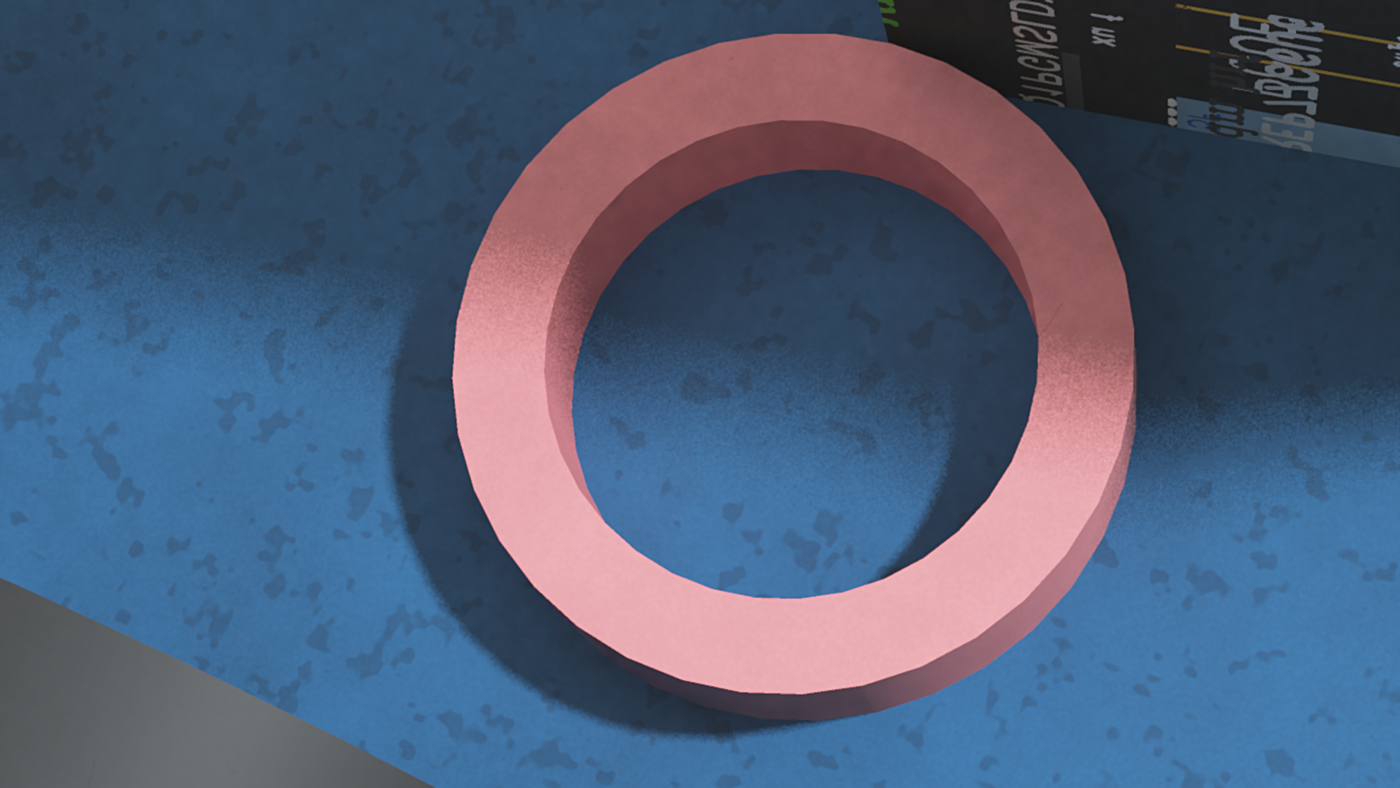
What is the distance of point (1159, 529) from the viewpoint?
526 millimetres

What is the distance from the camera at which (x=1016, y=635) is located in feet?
1.705

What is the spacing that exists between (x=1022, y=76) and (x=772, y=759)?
115mm

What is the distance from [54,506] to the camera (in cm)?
55.3

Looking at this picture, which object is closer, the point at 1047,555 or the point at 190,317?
the point at 1047,555

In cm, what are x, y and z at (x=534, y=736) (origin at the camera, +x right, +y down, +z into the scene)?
(-2.6, 5.4, 53.1)

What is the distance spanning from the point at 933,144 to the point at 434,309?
0.290ft

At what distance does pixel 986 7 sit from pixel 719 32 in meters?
0.062

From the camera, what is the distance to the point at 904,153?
528 millimetres

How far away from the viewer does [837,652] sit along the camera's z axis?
504 mm

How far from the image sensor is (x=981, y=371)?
1.760 feet

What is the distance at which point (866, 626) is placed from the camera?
19.84 inches

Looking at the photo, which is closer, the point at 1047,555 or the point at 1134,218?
the point at 1047,555

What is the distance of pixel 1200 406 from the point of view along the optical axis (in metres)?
0.530

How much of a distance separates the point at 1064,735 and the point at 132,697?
183mm

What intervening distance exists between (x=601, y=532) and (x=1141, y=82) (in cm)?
10.9

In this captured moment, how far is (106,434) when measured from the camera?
55.4 centimetres

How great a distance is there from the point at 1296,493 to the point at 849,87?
0.094 metres

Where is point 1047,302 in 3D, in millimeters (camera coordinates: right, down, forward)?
(53, -14, 513)

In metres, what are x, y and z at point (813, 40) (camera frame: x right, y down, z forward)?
(0.018, -0.055, 0.529)
